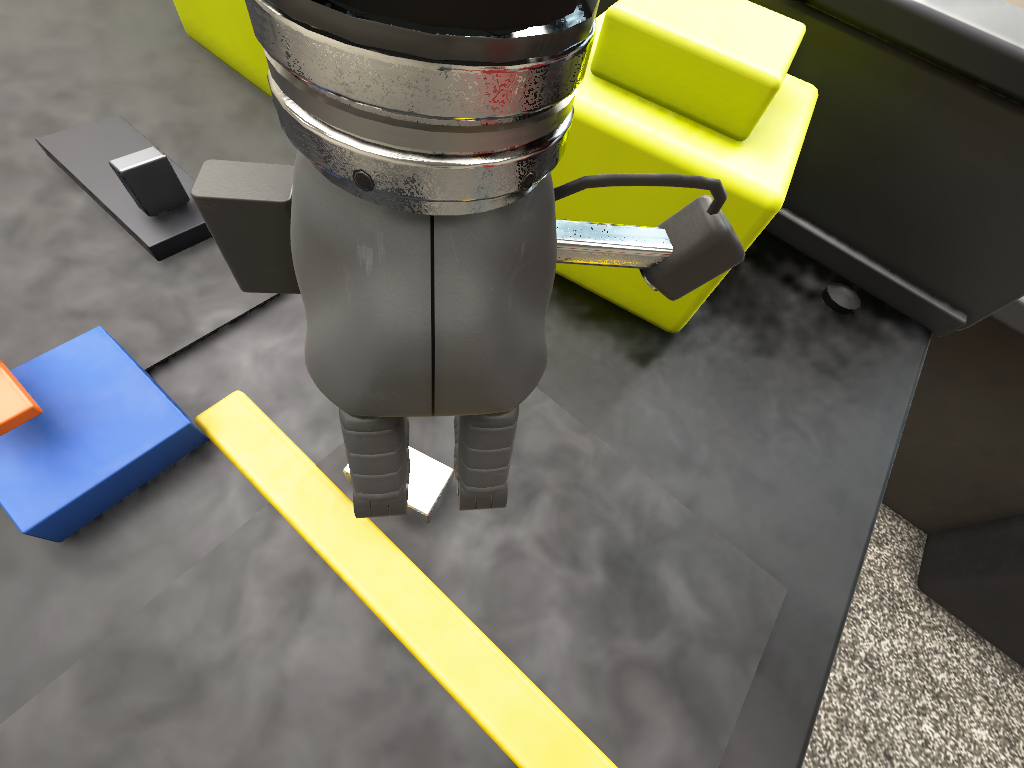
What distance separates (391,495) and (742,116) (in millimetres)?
481

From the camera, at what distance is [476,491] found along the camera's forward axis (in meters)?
0.153

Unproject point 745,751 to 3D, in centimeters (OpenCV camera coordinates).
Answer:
(19.8, 31.2, 36.5)

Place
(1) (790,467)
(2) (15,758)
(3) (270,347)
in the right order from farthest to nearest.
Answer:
(1) (790,467), (3) (270,347), (2) (15,758)

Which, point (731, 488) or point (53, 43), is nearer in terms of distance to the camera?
point (731, 488)

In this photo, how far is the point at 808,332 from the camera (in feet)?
2.090

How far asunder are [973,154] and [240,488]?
944mm

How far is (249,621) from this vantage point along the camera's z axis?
13.68 inches

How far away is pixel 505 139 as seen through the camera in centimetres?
7.2

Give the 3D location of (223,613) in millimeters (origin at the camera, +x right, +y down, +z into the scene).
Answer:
(-233, 185, 347)

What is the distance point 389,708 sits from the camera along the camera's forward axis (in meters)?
0.334

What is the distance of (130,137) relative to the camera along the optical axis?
568mm

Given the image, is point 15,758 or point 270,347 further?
point 270,347

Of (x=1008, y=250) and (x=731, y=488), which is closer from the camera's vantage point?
(x=731, y=488)

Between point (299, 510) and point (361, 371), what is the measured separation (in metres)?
0.354

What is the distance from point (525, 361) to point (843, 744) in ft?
5.353

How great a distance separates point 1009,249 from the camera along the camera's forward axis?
58.3 centimetres

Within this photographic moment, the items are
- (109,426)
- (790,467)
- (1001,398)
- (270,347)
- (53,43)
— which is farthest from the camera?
(1001,398)

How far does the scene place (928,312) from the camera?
66.8 cm

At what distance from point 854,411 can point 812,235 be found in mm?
310

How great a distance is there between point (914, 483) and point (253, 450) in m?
1.831

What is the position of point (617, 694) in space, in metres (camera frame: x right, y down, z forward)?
(0.089, 0.263, 0.363)

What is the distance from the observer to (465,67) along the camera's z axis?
60mm
